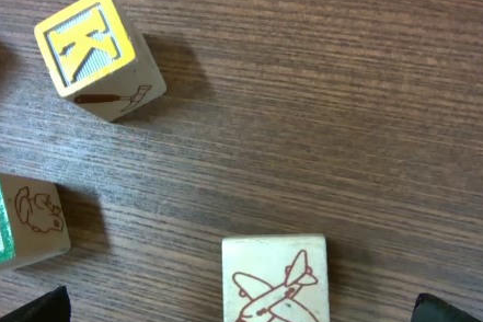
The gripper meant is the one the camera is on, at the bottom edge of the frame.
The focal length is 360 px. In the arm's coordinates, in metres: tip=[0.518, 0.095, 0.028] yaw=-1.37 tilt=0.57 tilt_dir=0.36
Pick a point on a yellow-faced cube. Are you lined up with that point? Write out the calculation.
Yellow-faced cube: pixel (96, 55)
Spot straight below the gripper: (242, 306)
Error right in the picture ≈ -0.049 m
Error up in the picture ≈ 0.077 m
Picture right, in the arm's axes = (cos(yaw), sin(yaw)) = (cos(-1.37), sin(-1.37)) = (0.199, -0.980)
Picture up, in the arm's axes = (-sin(yaw), cos(yaw)) = (0.980, 0.199)
Move = error right × picture right + error up × picture up = -0.049 × (0.199, -0.980) + 0.077 × (0.980, 0.199) = (0.066, 0.063) m
Goal = tip + move = (0.518, 0.095) + (0.066, 0.063) = (0.584, 0.158) m
Distance to move = √(0.066² + 0.063²) = 0.091 m
Lined up (within 0.02 m)? 0.091 ≥ 0.02, so no
